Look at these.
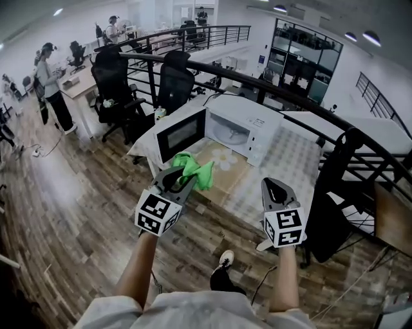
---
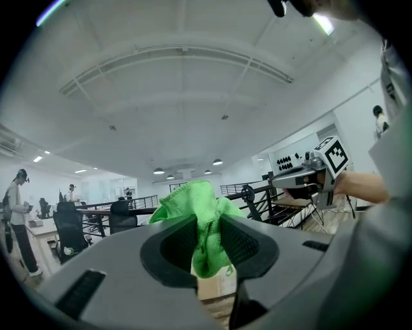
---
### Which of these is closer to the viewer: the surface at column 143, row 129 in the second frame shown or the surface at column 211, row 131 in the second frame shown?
surface at column 143, row 129 in the second frame shown

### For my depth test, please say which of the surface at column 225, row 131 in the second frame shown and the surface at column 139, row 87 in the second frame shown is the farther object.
surface at column 225, row 131 in the second frame shown

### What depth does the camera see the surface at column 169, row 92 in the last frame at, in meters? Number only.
2.08

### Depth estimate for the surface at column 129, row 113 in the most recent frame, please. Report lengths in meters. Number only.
2.30

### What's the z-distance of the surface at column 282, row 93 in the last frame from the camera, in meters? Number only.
2.30

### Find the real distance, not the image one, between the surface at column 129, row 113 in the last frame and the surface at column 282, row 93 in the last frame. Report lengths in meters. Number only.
4.97

